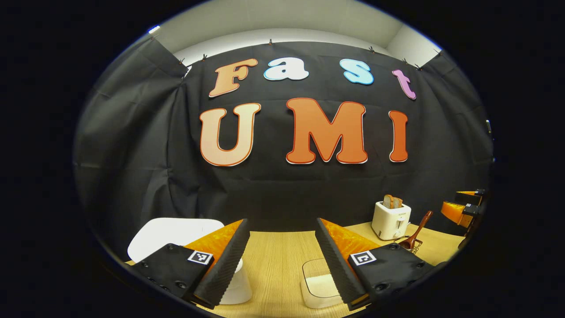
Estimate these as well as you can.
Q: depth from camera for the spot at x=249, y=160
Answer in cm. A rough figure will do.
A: Roughly 58 centimeters.
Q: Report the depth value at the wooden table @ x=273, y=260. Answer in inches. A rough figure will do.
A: Roughly 16 inches.
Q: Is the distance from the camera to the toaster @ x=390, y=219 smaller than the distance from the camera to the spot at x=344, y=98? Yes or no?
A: Yes.
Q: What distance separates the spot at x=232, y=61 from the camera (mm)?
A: Roughly 646 millimeters.
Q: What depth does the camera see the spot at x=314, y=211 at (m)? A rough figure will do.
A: Roughly 0.60 meters.
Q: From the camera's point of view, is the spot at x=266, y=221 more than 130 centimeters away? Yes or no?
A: No.
